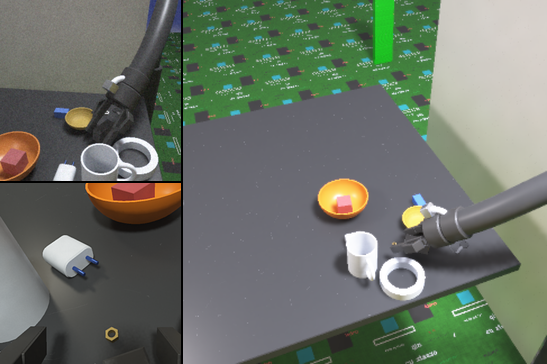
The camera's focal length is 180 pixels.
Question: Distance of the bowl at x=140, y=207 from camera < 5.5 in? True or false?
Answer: False.

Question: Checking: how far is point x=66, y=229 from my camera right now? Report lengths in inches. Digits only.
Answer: 10.7

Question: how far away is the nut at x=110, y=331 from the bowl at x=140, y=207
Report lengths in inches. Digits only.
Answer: 5.0

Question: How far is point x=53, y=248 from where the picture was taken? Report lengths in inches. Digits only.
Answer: 8.0

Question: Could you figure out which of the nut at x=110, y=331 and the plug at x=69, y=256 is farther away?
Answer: plug

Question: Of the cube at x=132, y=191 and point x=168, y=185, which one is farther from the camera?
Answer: point x=168, y=185

